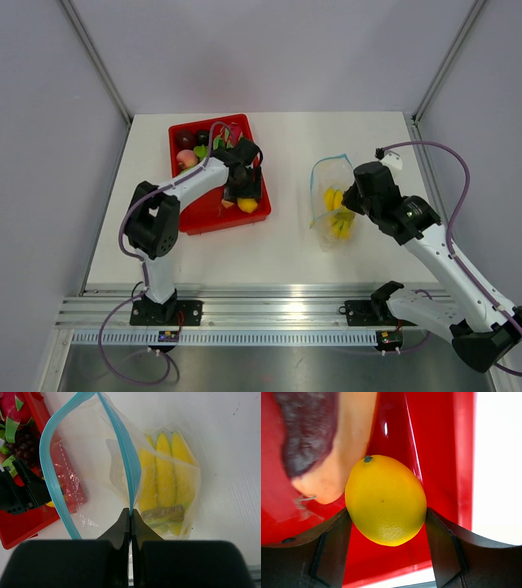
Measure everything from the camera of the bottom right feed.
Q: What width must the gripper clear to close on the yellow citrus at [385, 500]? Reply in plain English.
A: Best guess: 7.5 cm.
